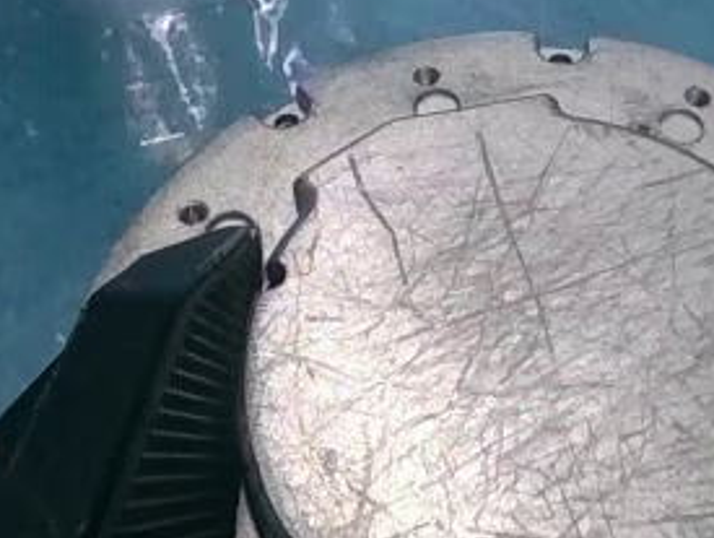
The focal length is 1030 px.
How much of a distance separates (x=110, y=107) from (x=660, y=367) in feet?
0.32

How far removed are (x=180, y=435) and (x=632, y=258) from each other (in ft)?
0.14

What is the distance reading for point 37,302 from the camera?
0.453 feet

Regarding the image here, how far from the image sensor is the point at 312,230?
0.336 feet

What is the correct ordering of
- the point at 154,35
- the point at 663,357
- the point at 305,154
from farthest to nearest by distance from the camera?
1. the point at 154,35
2. the point at 305,154
3. the point at 663,357

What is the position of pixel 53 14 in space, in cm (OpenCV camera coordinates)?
(-4.9, -4.1, 16.4)

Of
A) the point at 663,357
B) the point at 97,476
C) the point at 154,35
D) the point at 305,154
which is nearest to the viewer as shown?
the point at 97,476

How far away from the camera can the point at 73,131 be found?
15.2 cm

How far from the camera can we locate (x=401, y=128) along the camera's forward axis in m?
0.11

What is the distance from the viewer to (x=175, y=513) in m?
0.08

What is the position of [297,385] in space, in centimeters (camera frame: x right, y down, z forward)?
(-0.5, 1.0, 9.2)

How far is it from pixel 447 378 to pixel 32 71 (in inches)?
3.84

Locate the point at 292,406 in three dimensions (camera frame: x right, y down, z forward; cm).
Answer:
(-0.5, 1.2, 9.1)

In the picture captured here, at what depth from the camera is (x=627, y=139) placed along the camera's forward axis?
4.08 inches

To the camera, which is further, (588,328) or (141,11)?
(141,11)

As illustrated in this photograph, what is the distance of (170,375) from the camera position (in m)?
0.08

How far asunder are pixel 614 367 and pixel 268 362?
0.03 metres

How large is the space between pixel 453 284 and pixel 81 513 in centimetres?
4.1

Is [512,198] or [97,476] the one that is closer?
[97,476]

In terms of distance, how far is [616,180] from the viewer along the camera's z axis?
0.10m

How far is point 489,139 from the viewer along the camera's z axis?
105mm

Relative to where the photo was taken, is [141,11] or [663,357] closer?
[663,357]

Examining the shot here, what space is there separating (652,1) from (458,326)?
100 millimetres
